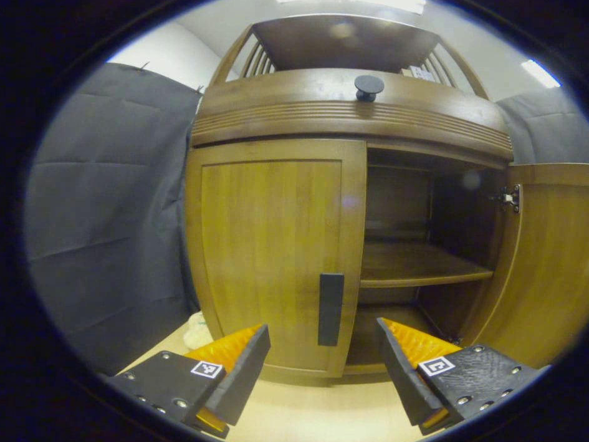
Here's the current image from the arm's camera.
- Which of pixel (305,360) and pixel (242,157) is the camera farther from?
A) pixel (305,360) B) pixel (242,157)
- A) pixel (305,360)
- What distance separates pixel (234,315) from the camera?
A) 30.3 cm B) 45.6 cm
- A) 30.3 cm
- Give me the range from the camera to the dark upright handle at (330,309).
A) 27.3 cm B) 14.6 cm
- A) 27.3 cm
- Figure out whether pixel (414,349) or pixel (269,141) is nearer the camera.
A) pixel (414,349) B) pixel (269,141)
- A) pixel (414,349)
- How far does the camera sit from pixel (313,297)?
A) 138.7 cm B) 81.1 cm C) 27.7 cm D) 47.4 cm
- C) 27.7 cm
